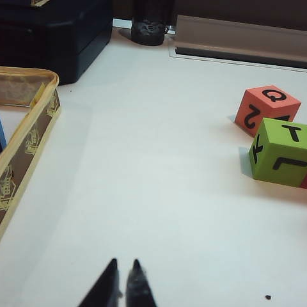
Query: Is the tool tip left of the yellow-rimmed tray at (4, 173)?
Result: no
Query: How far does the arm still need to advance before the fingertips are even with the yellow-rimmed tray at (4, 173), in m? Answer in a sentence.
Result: The forward distance from the fingertips along the gripper's pointing direction to the yellow-rimmed tray at (4, 173) is 0.129 m.
